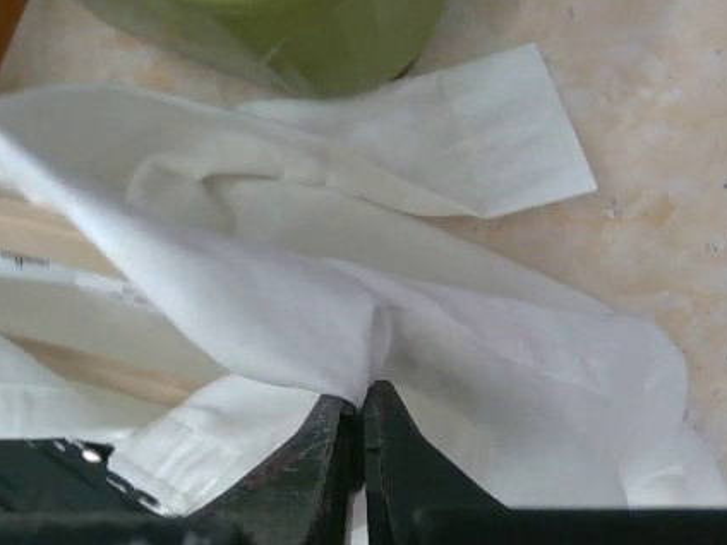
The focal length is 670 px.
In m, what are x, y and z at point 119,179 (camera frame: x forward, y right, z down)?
(0.383, -0.137, -0.052)

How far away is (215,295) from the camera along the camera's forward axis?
0.508ft

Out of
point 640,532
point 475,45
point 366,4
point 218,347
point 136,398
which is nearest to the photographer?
point 640,532

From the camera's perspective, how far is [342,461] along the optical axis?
0.313 ft

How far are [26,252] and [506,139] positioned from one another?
0.919 feet

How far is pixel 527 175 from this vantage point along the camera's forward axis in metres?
0.383

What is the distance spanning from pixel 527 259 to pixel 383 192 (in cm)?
9.0

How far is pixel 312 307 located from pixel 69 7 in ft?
1.328

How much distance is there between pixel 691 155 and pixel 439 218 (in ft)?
0.469

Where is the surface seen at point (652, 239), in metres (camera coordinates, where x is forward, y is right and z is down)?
(0.366, 0.159, -0.018)

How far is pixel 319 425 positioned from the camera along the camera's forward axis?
0.365ft

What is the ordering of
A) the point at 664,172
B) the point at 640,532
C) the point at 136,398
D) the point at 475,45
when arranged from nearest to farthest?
the point at 640,532, the point at 136,398, the point at 664,172, the point at 475,45

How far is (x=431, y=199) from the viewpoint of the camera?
1.256 ft

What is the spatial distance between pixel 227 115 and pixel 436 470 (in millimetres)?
329

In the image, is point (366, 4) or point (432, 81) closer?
point (366, 4)

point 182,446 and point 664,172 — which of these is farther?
point 664,172

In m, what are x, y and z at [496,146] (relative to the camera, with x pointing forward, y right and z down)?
(0.389, 0.077, -0.072)

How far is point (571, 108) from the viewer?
386mm

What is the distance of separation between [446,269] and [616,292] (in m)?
0.094

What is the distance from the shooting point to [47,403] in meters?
0.229

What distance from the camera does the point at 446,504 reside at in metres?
0.079

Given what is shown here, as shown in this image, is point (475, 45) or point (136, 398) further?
point (475, 45)

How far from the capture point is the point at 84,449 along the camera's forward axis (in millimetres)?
421
